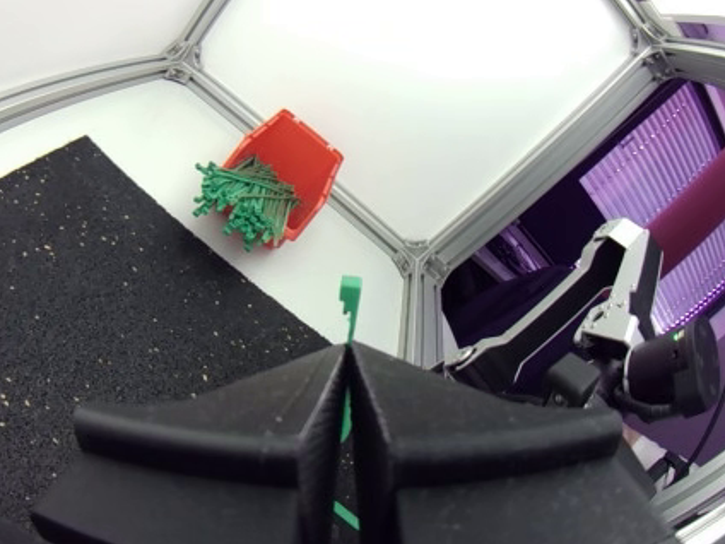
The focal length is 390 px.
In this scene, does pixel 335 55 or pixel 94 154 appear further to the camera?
pixel 335 55

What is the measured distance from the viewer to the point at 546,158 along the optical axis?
707mm

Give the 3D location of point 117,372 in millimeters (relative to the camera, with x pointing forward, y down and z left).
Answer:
(295, 95, 222)

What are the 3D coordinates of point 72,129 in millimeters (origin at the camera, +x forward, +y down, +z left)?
(411, -198, 412)

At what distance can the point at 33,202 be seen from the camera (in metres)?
0.305

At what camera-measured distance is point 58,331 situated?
0.269 metres

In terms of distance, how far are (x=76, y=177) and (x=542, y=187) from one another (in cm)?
81.5

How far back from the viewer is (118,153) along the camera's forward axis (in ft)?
1.505

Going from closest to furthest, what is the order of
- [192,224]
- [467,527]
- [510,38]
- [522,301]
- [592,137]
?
1. [467,527]
2. [192,224]
3. [510,38]
4. [592,137]
5. [522,301]

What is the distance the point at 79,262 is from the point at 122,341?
0.097 meters

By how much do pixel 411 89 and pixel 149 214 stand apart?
21.23 inches

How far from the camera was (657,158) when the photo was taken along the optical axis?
2.146 m

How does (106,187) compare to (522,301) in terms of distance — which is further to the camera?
(522,301)

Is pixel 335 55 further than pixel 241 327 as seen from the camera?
Yes

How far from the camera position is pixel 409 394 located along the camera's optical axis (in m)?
0.062

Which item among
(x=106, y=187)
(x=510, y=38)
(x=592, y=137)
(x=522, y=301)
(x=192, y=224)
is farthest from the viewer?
(x=522, y=301)

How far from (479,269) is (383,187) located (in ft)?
2.320

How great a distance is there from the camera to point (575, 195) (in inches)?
71.39

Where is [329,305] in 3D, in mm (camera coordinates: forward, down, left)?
(606, 53, 52)

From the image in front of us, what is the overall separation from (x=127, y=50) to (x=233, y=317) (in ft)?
1.732

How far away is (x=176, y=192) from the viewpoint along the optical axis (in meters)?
0.507

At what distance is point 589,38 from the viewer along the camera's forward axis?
22.81 inches

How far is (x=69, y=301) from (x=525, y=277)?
1087 mm
